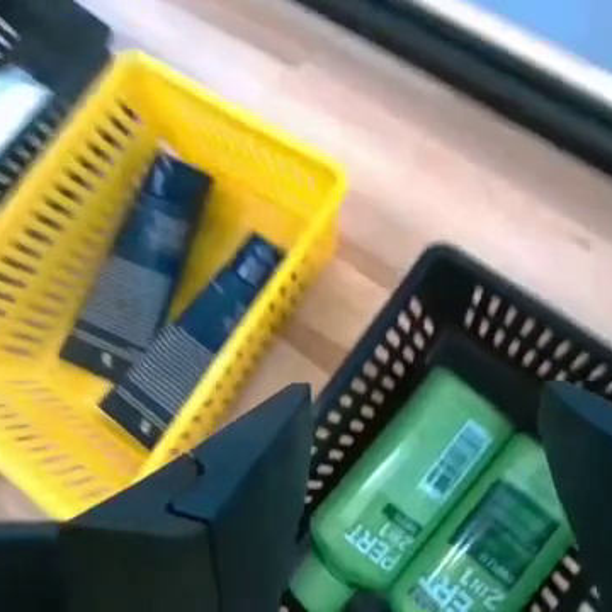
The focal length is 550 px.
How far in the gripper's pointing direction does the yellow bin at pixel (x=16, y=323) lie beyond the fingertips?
approximately 11.8 cm
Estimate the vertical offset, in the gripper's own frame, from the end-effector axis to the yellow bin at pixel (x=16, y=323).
down 3.3 cm
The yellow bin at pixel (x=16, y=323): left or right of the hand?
left
